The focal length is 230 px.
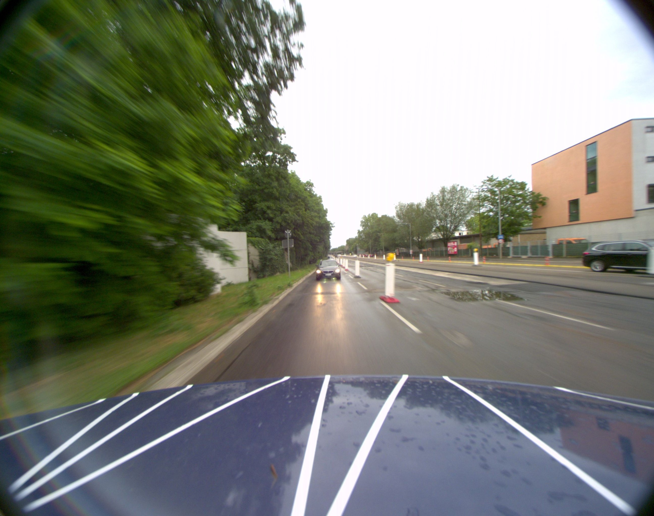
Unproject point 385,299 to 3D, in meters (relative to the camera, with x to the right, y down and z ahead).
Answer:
(1.92, 1.32, 7.69)

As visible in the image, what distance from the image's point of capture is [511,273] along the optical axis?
14.5 metres

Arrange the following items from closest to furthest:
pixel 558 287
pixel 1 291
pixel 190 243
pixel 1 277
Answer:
pixel 1 291, pixel 1 277, pixel 190 243, pixel 558 287

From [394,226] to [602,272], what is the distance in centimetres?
6735

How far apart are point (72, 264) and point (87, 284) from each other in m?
2.16

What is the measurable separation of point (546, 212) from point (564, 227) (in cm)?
344

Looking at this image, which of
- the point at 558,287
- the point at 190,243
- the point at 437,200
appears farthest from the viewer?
the point at 437,200

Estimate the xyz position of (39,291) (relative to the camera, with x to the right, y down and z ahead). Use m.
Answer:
(-3.23, 0.34, 2.57)

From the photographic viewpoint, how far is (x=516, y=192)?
3443cm

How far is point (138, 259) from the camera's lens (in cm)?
526

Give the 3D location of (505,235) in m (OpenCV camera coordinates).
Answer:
(26.65, -3.80, 34.51)

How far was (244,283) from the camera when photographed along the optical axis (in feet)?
62.3

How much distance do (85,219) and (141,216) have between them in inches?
50.2

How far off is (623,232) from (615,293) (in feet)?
93.4

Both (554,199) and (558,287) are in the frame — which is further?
(554,199)

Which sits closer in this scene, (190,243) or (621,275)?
(190,243)

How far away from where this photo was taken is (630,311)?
604cm

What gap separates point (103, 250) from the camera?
14.4 ft

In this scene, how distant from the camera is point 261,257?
19479 mm

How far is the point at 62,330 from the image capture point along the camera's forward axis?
4.19 m

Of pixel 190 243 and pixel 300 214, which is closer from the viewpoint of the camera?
pixel 190 243

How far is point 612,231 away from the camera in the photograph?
85.4ft

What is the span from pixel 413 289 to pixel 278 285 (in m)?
7.46
